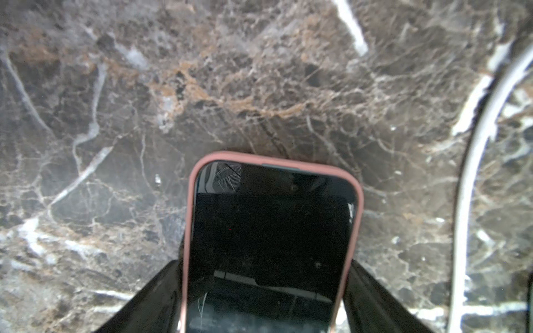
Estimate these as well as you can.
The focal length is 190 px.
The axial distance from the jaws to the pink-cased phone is 12 millimetres.
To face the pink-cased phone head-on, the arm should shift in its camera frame up.
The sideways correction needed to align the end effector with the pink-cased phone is 10 millimetres to the left.
